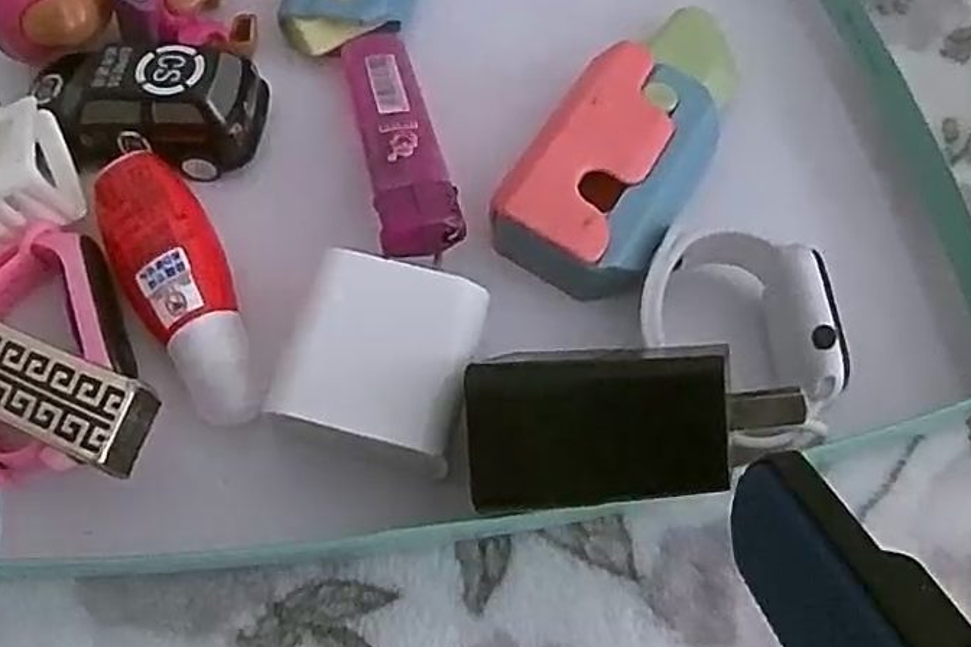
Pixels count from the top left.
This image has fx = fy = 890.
1. Suppose something hits the magenta lighter on the side opposite the red glue bottle at <168, 260>. Does the magenta lighter move right or left in the image?
Left.
2. Sweeping your eyes across the image from right to left, which do you reach first, the magenta lighter or the red glue bottle at <168, 260>?
The magenta lighter.
3. Trimming the image upward from its lower edge, which of the white charger block at <385, 338> or the magenta lighter is the first to be trimmed off?
The white charger block.
